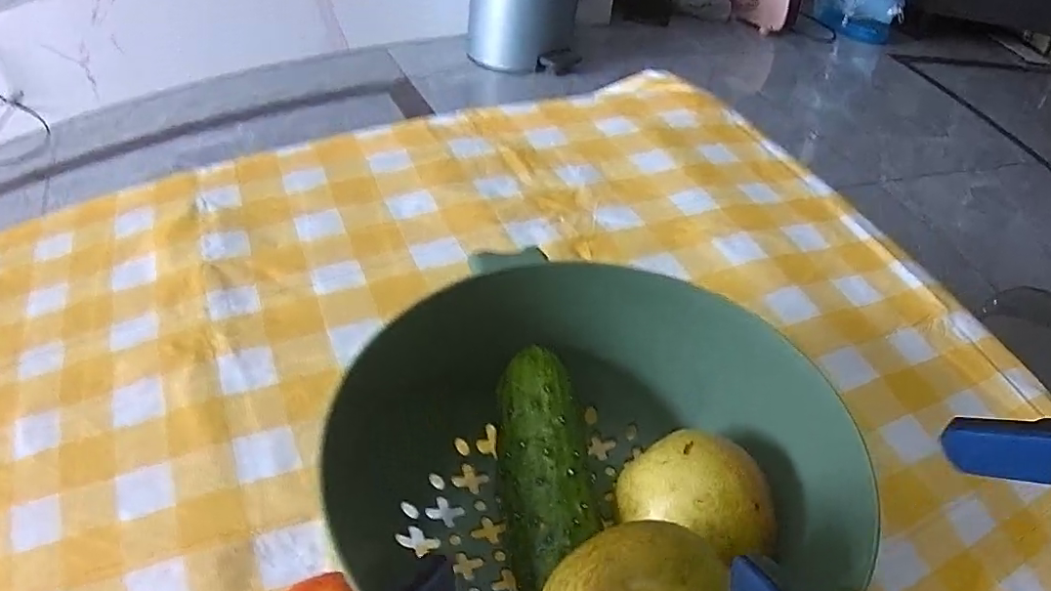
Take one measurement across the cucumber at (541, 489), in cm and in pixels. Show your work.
True size ≈ 3.5 cm
Endpoints: (500, 496), (591, 481)
Apparent size = √((591 − 500)² + (496 − 481)²) = 92 px
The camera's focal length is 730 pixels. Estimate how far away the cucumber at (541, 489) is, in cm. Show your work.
Depth = focal length × true size ÷ apparent size = 730 × 3.5 ÷ 92 = 27.8 cm
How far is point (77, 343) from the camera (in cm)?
33.6
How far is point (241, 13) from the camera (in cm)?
128.9
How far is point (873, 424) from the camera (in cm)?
37.4
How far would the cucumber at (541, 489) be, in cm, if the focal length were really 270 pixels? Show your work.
Depth = focal length × true size ÷ apparent size = 270 × 3.5 ÷ 92 = 10.3 cm
